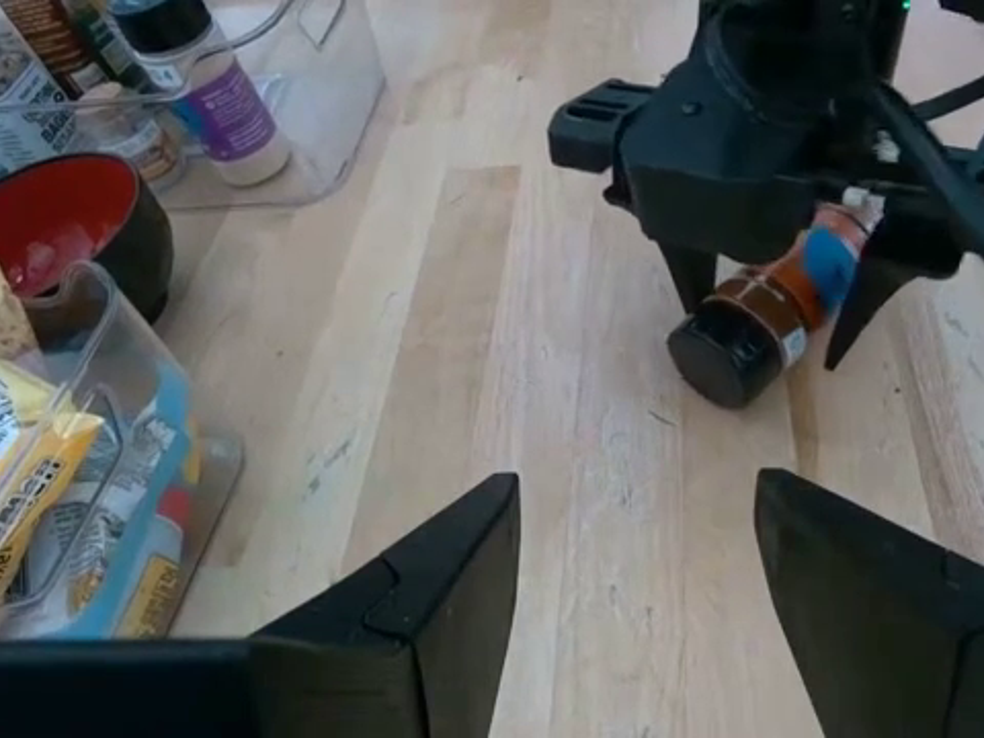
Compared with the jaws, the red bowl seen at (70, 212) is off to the left.
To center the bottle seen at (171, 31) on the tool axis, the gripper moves 22.0 centimetres to the left and 10.7 centimetres up.
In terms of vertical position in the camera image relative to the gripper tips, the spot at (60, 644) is further down.
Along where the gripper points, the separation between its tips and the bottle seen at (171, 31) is 28.6 centimetres.
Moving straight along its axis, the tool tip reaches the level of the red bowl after 27.2 centimetres.
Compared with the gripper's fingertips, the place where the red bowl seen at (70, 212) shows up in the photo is higher.
